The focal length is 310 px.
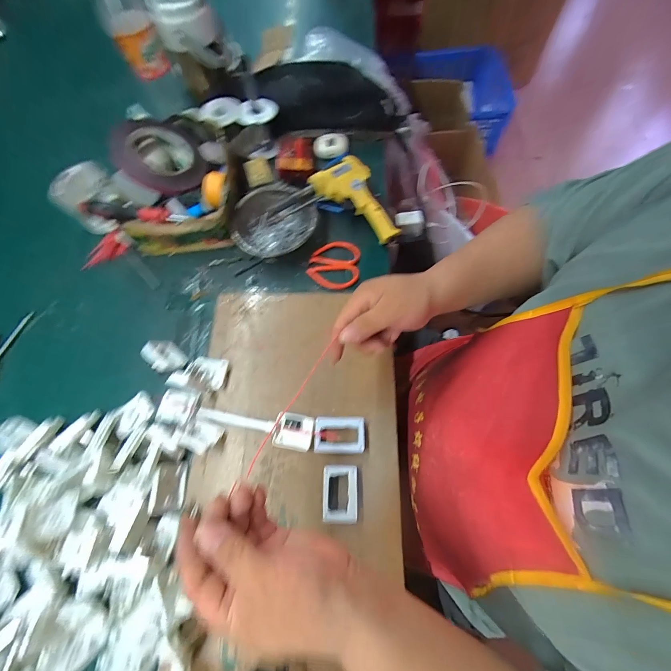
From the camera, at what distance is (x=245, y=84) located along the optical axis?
1.702ft

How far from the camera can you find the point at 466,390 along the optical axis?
32.6cm

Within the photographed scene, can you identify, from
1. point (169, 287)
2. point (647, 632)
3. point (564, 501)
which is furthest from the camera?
point (169, 287)

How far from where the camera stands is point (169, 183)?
463 mm

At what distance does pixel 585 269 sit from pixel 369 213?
30.1 centimetres

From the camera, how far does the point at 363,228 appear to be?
49.4cm

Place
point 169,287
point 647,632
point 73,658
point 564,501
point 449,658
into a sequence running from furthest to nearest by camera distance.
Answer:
point 169,287, point 73,658, point 449,658, point 564,501, point 647,632

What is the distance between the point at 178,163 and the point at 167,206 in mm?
93

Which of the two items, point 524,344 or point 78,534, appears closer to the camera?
point 524,344

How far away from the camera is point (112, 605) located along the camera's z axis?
32.8 centimetres

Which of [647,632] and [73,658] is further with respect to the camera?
[73,658]

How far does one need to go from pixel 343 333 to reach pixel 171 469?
0.28m

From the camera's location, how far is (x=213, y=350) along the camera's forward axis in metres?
0.45

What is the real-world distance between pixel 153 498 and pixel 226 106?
1.941 ft

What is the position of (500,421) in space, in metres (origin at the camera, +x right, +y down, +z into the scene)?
(0.144, 0.075, 0.272)

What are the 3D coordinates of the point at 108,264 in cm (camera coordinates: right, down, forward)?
(-35.3, -11.1, 48.5)

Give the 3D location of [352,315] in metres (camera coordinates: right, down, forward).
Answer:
(0.018, -0.020, 0.321)

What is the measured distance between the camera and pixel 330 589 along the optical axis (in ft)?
0.70

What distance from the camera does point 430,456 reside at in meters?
0.35

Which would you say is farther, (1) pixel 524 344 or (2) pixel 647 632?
(1) pixel 524 344

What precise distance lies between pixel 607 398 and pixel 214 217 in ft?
1.59

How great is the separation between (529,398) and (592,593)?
0.417 ft

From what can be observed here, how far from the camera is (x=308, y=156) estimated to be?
1.731 feet
